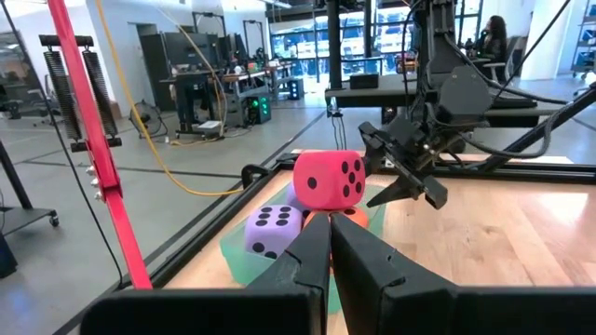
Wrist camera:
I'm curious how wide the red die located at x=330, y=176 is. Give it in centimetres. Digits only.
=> 10.1
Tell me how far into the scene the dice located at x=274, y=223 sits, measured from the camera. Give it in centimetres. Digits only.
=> 41.2
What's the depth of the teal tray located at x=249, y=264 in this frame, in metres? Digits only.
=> 0.391
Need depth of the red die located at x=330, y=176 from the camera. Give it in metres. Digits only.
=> 0.401
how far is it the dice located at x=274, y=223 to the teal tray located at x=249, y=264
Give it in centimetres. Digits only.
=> 6.2
